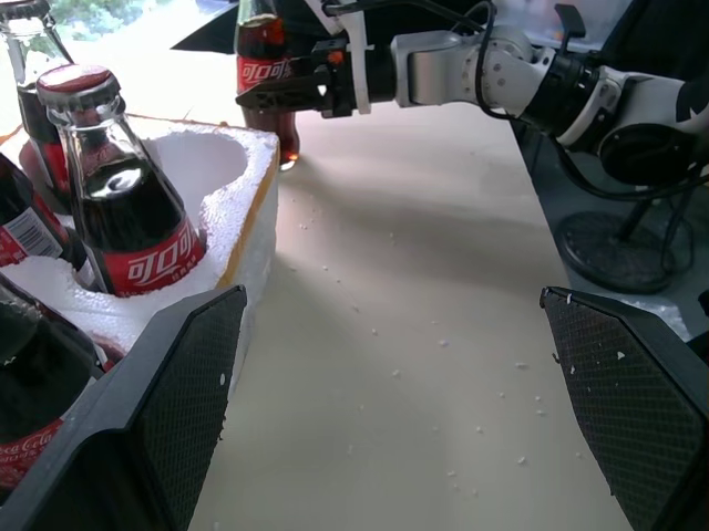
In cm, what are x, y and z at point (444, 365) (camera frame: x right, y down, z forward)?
(5.9, 6.4, 28.6)

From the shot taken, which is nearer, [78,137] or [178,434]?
[178,434]

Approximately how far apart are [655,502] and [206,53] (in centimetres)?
69.5

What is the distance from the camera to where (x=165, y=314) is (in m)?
0.079

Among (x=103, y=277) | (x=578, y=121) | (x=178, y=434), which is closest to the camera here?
(x=178, y=434)

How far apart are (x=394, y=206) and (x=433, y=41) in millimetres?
141

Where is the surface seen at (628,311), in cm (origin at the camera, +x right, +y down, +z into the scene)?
(5.0, 0.8, 7.8)

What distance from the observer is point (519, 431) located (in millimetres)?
258

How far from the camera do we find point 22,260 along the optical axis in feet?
0.679

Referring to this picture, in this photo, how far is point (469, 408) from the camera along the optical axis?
0.872 ft

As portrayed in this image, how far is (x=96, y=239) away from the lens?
18.8 cm

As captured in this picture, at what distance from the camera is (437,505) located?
227mm

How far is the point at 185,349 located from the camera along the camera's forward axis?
71 millimetres

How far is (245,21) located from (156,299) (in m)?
0.266

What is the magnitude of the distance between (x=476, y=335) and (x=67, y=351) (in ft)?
0.802

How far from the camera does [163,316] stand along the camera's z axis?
78mm

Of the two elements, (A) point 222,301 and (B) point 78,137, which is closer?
(A) point 222,301

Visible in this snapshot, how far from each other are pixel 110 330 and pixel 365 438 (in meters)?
0.146

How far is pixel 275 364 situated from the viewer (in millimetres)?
277

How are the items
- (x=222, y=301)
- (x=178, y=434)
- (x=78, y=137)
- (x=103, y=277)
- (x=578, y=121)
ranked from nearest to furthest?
(x=178, y=434), (x=222, y=301), (x=78, y=137), (x=103, y=277), (x=578, y=121)

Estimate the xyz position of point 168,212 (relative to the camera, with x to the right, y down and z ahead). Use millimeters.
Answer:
(-85, -26, 201)

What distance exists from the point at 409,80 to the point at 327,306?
0.680 ft

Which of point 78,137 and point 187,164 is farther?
point 187,164
